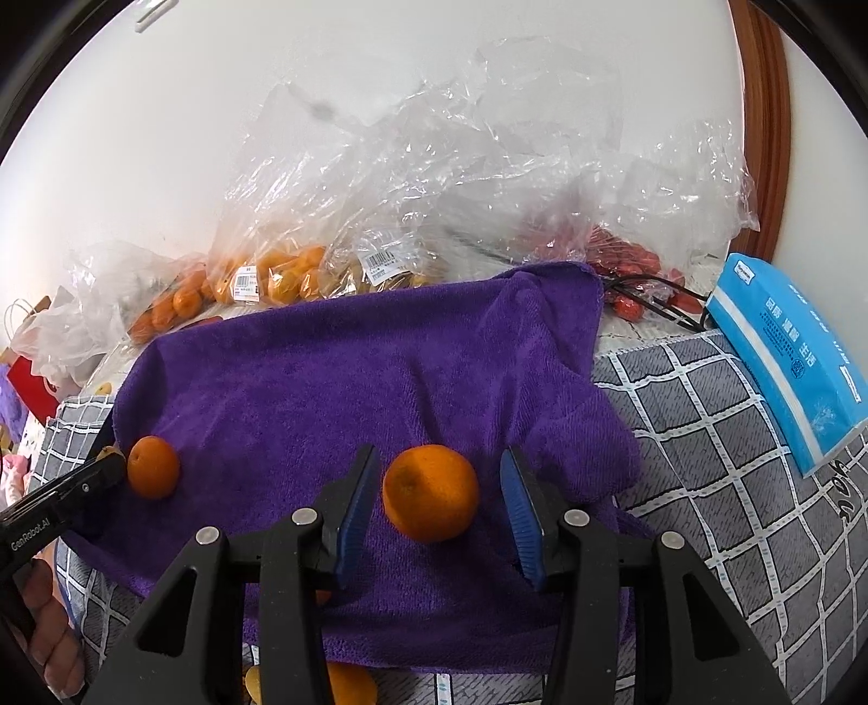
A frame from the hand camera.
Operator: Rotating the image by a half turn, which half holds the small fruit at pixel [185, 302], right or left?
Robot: right
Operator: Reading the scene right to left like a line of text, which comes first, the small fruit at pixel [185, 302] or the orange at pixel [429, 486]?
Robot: the orange
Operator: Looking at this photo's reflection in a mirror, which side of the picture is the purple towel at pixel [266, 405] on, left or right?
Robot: right
